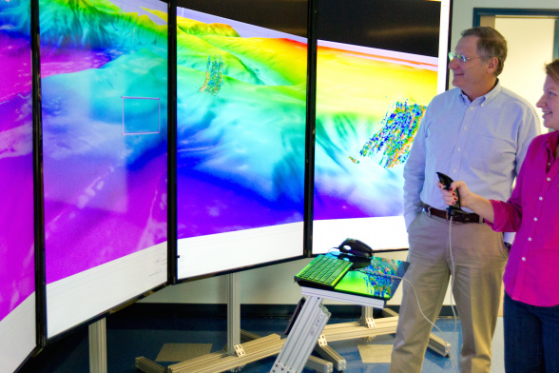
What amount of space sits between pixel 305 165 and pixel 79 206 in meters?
1.34

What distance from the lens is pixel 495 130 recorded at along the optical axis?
2109 millimetres

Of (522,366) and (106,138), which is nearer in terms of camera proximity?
(522,366)

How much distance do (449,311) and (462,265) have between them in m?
1.76

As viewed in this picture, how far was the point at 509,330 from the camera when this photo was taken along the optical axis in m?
1.54

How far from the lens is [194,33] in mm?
2373

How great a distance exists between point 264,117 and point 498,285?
129cm

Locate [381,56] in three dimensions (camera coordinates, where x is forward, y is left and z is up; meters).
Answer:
(2.98, -0.55, 0.70)

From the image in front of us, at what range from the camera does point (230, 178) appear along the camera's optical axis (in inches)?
101

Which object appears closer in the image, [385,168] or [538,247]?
[538,247]

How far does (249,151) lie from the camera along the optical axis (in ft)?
8.60

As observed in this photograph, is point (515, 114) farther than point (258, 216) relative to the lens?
No

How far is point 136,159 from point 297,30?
3.69 feet

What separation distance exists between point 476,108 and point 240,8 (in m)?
1.13

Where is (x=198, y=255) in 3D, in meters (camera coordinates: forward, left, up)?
(2.49, 0.36, -0.31)

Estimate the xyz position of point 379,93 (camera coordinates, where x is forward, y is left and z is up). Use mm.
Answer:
(3022, -551, 508)

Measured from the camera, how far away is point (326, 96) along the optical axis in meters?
2.93

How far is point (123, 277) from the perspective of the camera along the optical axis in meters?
2.08

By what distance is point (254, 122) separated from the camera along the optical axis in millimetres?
2621

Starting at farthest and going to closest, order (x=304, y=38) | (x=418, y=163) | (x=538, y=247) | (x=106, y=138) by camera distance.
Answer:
(x=304, y=38)
(x=418, y=163)
(x=106, y=138)
(x=538, y=247)

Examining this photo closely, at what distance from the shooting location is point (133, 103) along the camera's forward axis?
209 cm

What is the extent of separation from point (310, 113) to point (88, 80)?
1.30m

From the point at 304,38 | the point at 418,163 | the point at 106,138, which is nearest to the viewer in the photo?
the point at 106,138
